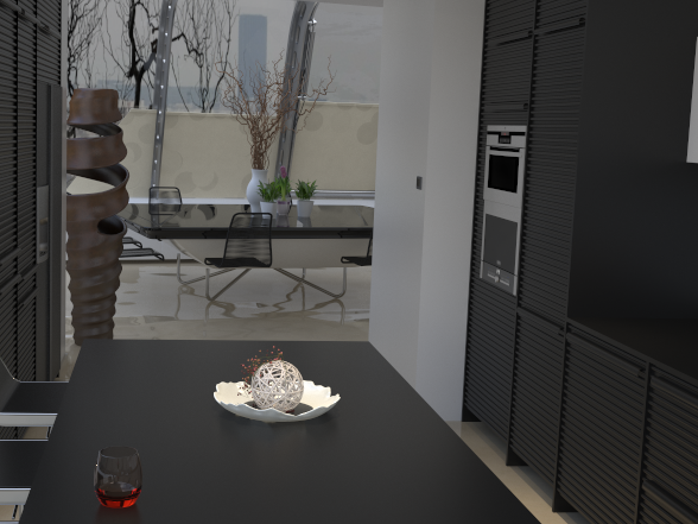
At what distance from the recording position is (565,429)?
4.48 metres

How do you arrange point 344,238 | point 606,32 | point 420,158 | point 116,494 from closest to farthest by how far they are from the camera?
point 116,494 < point 606,32 < point 420,158 < point 344,238

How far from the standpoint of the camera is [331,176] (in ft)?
43.0

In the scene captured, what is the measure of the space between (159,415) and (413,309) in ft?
11.1

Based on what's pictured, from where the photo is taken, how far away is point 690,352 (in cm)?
385

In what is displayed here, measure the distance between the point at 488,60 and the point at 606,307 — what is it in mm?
1713

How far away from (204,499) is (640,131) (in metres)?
2.94

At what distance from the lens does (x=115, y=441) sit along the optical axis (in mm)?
2471

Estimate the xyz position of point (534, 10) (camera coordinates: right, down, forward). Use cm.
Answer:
(86, -117, 493)

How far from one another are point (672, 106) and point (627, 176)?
34 centimetres

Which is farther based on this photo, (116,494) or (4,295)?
(4,295)

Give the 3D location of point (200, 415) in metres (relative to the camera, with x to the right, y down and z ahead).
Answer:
(-0.39, 0.40, 2.73)

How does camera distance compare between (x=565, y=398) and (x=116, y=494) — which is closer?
(x=116, y=494)

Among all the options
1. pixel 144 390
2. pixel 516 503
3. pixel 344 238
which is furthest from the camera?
pixel 344 238

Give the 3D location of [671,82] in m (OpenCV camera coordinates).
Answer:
(1.33, -0.74, 4.43)

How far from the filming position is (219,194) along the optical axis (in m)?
12.6

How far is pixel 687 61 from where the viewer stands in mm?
4427

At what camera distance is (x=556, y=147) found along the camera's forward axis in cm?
465

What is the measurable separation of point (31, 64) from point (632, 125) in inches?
112

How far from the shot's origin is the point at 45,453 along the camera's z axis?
236 cm

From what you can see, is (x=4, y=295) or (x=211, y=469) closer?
(x=211, y=469)

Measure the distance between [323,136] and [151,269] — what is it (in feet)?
9.17

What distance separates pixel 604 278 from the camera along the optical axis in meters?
4.49
